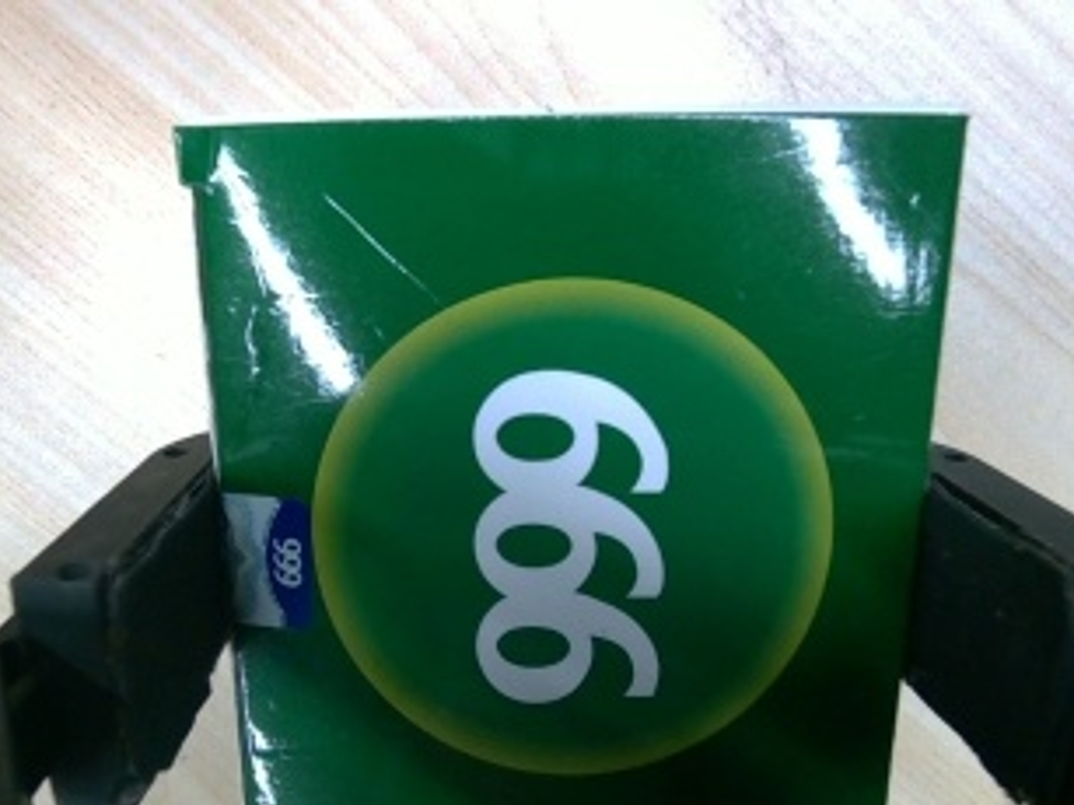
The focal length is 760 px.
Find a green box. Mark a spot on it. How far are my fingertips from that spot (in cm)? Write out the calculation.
Where the fingertips would meet: at (541, 463), depth ≈ 11.2 cm
Green box: at (571, 323), depth ≈ 7.2 cm
Forward = object depth − fingertip depth = 7.2 − 11.2 = -4.0 cm
Right of the fingertips ≈ 0.0 cm
Down from the fingertips ≈ -1.5 cm
Distance = √(forward² + right² + down²) = √((-4.0)² + 0.0² + (-1.5)²) = 4.3 cm
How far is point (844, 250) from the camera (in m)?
0.069
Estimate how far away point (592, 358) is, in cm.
7.2
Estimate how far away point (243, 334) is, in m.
0.074
